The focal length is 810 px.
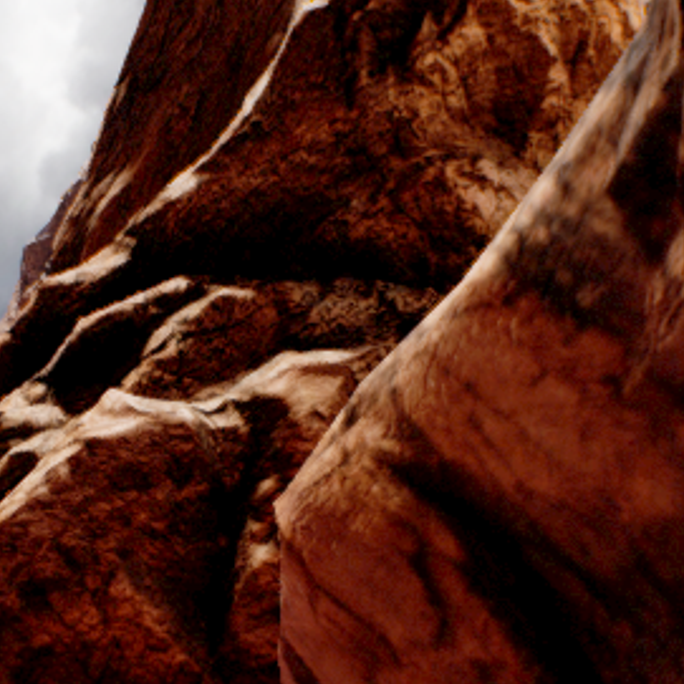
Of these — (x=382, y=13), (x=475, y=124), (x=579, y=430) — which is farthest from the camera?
(x=475, y=124)

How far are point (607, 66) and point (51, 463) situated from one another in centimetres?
1195

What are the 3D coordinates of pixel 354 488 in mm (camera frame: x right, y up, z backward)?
(71, -1088, -5971)

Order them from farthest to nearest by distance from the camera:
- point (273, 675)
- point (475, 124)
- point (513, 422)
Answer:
point (475, 124) → point (273, 675) → point (513, 422)

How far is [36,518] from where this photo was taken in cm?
871

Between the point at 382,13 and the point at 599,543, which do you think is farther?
the point at 382,13

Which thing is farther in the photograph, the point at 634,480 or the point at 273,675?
the point at 273,675

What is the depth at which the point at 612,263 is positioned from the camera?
4851 millimetres

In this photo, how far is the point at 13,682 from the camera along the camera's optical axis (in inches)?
333

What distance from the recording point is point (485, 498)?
523cm

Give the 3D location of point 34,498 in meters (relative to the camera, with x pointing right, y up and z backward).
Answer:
(-3.59, -1.81, -8.82)

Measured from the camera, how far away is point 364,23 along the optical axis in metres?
13.9

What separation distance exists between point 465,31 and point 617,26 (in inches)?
122

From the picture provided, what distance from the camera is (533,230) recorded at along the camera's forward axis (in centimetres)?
538

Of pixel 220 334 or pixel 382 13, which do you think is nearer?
pixel 220 334

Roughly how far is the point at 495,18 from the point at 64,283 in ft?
26.8

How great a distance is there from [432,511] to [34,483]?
555cm

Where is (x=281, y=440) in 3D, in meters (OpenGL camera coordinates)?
(-0.78, -1.24, -10.05)

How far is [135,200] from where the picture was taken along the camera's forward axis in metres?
20.1

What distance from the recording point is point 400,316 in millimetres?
12867

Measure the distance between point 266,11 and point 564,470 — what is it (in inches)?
628

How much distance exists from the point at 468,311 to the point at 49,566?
578 centimetres

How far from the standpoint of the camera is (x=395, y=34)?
14075mm
